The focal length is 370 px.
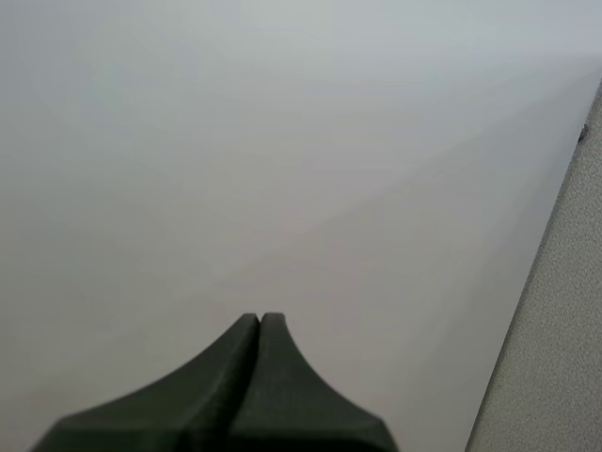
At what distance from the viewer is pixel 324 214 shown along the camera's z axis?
34.0cm

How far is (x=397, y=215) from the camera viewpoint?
14.12 inches

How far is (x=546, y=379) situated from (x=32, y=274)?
1.604 ft

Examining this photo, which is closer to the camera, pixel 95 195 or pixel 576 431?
pixel 95 195

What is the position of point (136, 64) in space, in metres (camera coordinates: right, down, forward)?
(-0.124, -0.123, 0.269)

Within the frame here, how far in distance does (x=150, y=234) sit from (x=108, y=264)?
42 millimetres

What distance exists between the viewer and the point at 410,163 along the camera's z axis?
0.351 metres

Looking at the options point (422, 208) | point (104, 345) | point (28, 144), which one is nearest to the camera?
point (28, 144)

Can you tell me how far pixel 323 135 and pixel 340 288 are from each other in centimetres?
14.9

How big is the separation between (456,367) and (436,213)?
19.3 centimetres

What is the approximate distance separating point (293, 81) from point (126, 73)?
0.129 meters

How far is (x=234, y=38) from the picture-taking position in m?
0.283

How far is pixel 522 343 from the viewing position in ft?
1.300

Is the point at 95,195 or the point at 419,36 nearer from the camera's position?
the point at 95,195

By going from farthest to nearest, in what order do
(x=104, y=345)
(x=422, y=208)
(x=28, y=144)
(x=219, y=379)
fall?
(x=422, y=208) > (x=104, y=345) > (x=28, y=144) > (x=219, y=379)

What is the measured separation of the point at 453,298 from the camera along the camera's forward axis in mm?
399

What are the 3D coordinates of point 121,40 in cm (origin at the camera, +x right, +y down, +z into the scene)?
(-13.2, -13.7, 26.2)

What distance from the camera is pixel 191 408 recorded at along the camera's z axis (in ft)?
0.184

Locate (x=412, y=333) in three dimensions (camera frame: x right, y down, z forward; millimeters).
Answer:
(120, 114, 398)

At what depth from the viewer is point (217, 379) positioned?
0.068 m

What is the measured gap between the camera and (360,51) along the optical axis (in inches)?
12.36

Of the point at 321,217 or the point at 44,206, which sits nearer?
the point at 44,206

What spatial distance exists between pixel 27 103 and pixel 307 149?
210 millimetres
